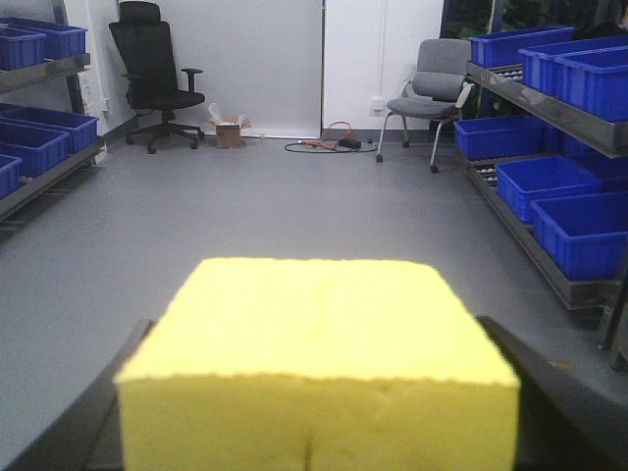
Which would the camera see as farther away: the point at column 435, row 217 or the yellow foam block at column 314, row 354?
point at column 435, row 217
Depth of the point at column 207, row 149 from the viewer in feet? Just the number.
13.1
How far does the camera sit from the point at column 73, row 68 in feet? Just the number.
9.9
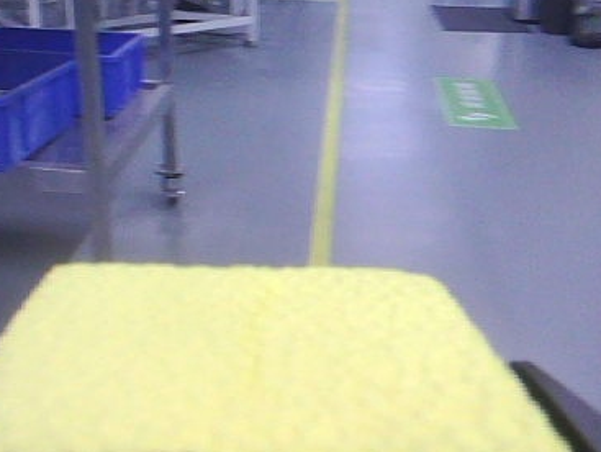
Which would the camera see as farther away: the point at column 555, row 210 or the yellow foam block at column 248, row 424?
point at column 555, row 210
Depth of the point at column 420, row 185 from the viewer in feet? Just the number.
8.7
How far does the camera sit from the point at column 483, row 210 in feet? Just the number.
8.2
